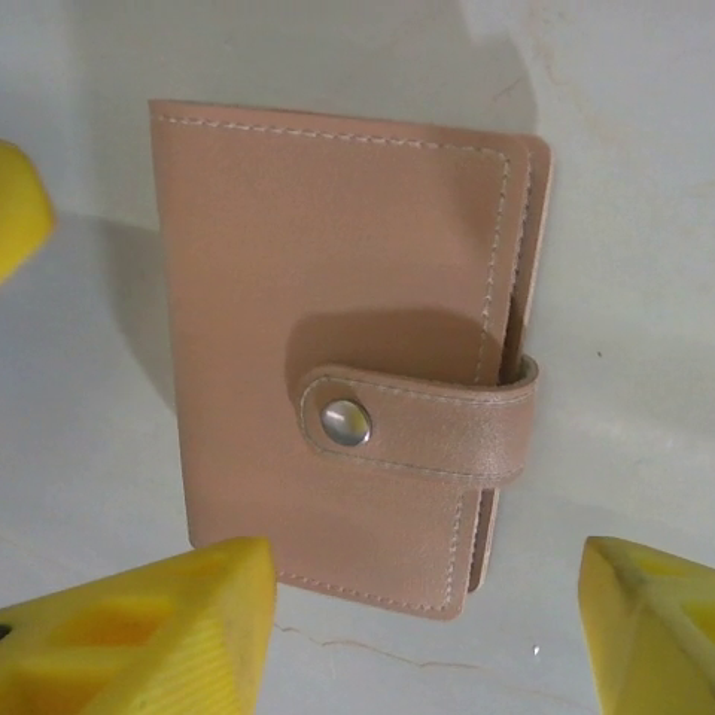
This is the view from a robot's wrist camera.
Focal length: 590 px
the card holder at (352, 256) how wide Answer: around 0.076 m
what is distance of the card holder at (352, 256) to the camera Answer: around 0.104 m
